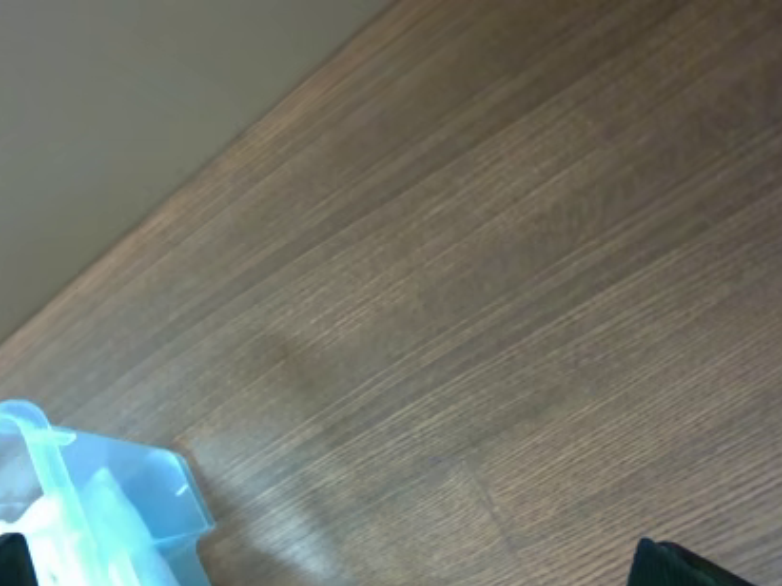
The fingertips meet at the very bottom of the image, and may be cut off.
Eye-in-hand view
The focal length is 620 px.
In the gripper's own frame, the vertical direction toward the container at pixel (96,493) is down.
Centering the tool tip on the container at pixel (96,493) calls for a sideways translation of 12.8 cm to the left.
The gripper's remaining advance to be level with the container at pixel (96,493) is 17.8 cm.
